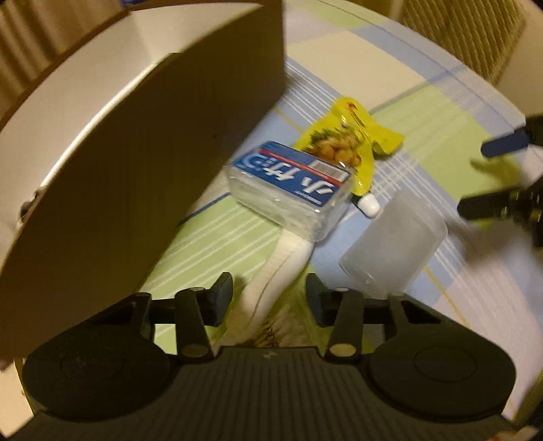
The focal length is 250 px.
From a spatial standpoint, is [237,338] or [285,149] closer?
[237,338]

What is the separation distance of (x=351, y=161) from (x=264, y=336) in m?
0.143

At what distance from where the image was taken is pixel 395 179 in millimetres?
198

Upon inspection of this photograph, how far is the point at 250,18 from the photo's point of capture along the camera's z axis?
0.459ft

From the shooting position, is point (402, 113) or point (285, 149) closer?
point (285, 149)

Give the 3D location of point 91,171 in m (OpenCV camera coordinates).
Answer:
(-0.087, -0.022, 0.099)

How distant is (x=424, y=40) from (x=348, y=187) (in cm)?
40.6

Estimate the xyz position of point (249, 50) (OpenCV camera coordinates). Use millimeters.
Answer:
(-15, -125, 161)

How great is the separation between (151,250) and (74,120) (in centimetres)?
24.1

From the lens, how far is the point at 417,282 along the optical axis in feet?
0.518

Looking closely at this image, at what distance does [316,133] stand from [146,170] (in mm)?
145

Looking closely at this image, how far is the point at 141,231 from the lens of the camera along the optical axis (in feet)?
0.507

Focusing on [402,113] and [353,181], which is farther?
[402,113]

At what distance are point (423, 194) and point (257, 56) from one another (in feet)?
0.589

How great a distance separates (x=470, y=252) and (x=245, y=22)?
9.81 inches

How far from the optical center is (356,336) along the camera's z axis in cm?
6.5

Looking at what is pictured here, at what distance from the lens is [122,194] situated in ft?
0.415

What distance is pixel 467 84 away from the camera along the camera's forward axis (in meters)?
0.257

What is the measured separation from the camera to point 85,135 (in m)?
0.089

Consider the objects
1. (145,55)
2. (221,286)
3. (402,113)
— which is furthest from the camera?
(145,55)

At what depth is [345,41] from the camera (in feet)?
0.996

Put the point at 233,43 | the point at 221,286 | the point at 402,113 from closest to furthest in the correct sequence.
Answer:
the point at 221,286 → the point at 233,43 → the point at 402,113

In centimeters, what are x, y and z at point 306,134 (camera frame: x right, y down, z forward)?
(3.3, -7.3, 21.4)
